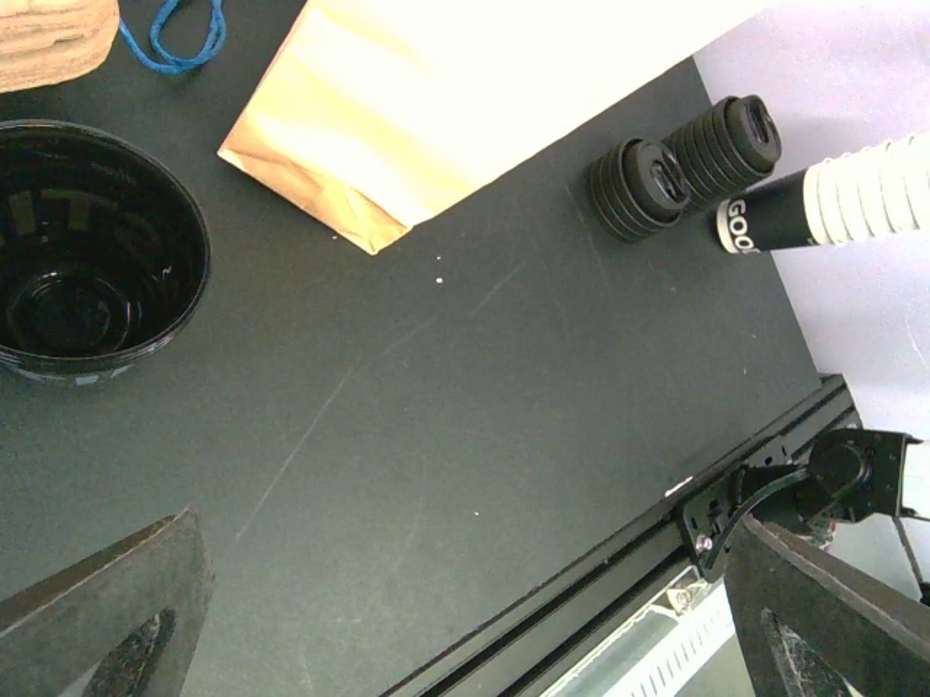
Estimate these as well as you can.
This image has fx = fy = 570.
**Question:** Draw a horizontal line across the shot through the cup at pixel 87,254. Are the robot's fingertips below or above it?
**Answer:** Below.

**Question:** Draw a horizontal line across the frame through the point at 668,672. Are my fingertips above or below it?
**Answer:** Above.

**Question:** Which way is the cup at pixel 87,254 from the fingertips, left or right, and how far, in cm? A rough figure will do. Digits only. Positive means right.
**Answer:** -18

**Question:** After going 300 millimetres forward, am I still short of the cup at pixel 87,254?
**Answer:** No.

